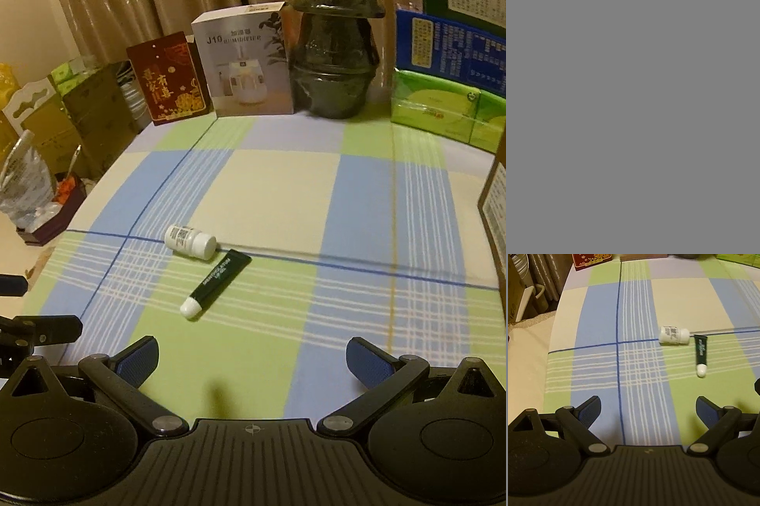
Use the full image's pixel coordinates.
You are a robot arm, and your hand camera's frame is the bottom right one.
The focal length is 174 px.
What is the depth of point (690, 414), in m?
0.22
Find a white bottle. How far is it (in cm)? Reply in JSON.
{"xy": [673, 335], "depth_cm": 26.5}
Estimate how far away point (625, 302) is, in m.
0.33
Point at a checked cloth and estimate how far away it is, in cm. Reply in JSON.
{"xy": [675, 301], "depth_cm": 33.2}
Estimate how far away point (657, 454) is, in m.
0.06
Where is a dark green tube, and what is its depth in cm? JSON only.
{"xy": [701, 354], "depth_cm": 25.9}
